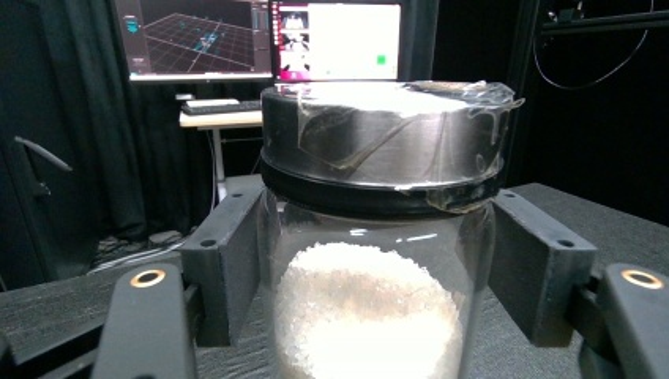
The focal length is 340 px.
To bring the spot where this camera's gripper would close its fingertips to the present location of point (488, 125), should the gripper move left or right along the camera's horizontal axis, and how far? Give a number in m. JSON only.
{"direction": "right", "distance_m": 0.023}

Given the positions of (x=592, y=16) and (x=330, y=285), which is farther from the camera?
(x=592, y=16)

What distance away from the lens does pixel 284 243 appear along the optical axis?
8.6 centimetres

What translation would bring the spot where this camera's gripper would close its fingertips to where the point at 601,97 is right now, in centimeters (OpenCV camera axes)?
(81.1, -29.2, 92.9)

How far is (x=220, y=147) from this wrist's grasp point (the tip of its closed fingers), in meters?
1.638

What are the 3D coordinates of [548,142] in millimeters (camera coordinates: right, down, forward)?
(756, -166, 1205)

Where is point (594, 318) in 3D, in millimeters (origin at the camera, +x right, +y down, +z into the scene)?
(54, 27, 71)

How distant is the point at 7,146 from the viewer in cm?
98.3

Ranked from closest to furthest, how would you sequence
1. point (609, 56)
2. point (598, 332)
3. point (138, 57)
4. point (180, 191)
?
point (598, 332), point (609, 56), point (138, 57), point (180, 191)

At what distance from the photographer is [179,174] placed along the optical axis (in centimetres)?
182.8

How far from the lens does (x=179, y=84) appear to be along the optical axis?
1614mm

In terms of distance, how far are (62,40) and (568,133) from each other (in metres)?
2.026

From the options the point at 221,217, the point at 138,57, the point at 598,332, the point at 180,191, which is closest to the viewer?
the point at 598,332

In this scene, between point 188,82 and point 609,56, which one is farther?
point 188,82

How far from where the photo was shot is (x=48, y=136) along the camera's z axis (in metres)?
1.300

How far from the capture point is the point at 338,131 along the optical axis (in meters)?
0.069

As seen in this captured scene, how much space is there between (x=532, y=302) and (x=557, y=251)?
1.5 centimetres

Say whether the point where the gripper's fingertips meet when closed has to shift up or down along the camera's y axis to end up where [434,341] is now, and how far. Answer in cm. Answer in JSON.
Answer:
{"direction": "down", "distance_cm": 3.0}

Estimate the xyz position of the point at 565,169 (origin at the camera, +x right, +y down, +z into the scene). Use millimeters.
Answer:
(790, -69, 1164)

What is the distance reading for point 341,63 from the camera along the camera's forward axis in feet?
5.449

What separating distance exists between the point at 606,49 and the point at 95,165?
210.3 centimetres

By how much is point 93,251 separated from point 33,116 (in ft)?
2.282

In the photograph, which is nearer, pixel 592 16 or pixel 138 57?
pixel 592 16

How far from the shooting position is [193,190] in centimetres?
189.1

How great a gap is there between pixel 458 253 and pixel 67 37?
1.932 meters

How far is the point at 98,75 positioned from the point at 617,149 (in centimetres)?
203.5

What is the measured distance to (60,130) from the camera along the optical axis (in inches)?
56.78
